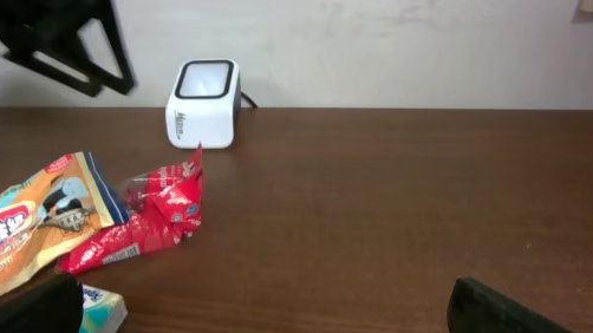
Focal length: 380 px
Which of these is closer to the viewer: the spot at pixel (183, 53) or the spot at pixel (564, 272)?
spot at pixel (564, 272)
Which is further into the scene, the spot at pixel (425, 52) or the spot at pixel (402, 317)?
spot at pixel (425, 52)
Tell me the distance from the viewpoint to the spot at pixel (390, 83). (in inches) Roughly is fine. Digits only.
24
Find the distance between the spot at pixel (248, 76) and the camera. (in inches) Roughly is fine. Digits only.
24
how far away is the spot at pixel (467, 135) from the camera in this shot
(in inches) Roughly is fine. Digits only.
21
